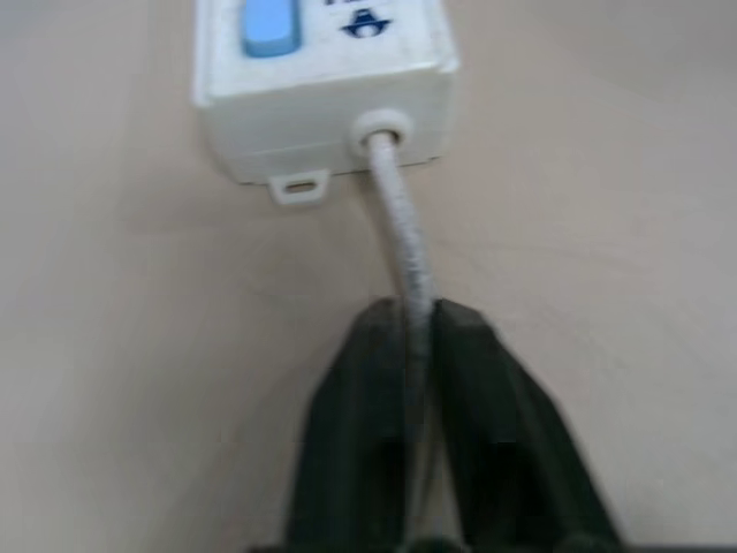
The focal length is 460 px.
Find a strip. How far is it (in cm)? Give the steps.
Pixel: (324, 93)
Endpoints: (192, 92), (453, 92)
Apparent size = 453 − 192 = 261 px
Physical size ≈ 6.0 cm
Distance from the camera = focal length × physical size ÷ apparent size = 460 × 6.0 ÷ 261 = 10.6 cm
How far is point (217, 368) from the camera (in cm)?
10.9
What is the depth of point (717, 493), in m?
0.095
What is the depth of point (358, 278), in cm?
11.6
